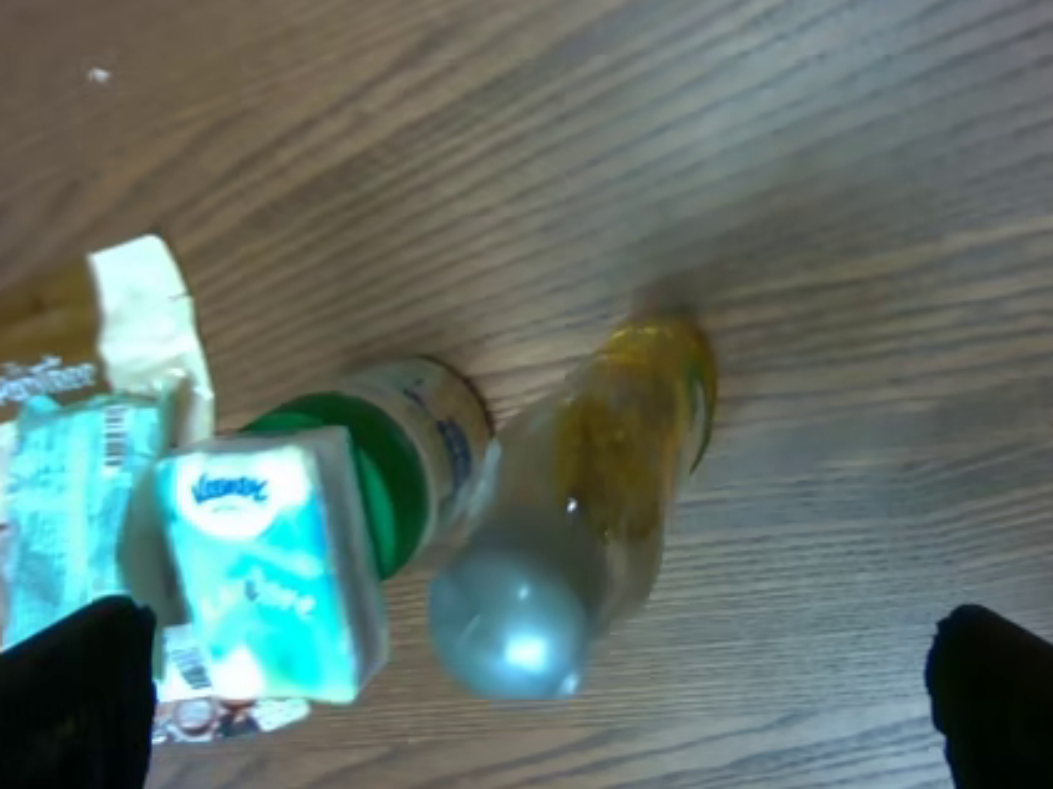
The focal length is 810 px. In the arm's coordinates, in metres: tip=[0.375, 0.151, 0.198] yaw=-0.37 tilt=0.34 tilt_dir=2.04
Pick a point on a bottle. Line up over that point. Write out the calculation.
Bottle: at (551, 573)
Spot straight below the gripper: (713, 334)
Gap right in the picture ≈ -0.014 m
Gap up in the picture ≈ -0.015 m
Picture right, in the arm's axes = (cos(yaw), sin(yaw)) = (cos(-0.37), sin(-0.37)) = (0.932, -0.362)
Picture up, in the arm's axes = (-sin(yaw), cos(yaw)) = (0.362, 0.932)
Move = gap right · picture right + gap up · picture up = -0.014 · (0.932, -0.362) + (-0.015) · (0.362, 0.932) = (-0.018, -0.009) m
New position = tip + move = (0.375, 0.151) + (-0.018, -0.009) = (0.357, 0.142) m
Distance to move = √((-0.018)² + (-0.009)²) = 0.02012 m
Lined up before moving (within 0.02 m)? 0.02012 ≥ 0.02, so no
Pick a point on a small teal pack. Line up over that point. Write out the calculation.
Small teal pack: at (257, 496)
Spot straight below the gripper: (713, 334)
Gap right in the picture ≈ -0.112 m
Gap up in the picture ≈ -0.032 m
Picture right, in the arm's axes = (cos(yaw), sin(yaw)) = (cos(-0.37), sin(-0.37)) = (0.932, -0.362)
Picture up, in the arm's axes = (-sin(yaw), cos(yaw)) = (0.362, 0.932)
Move = gap right · picture right + gap up · picture up = -0.112 · (0.932, -0.362) + (-0.032) · (0.362, 0.932) = (-0.116, 0.011) m
New position = tip + move = (0.375, 0.151) + (-0.116, 0.011) = (0.259, 0.162) m
Distance to move = √((-0.116)² + 0.011²) = 0.117 m
Lined up before moving (within 0.02 m)? 0.117 ≥ 0.02, so no
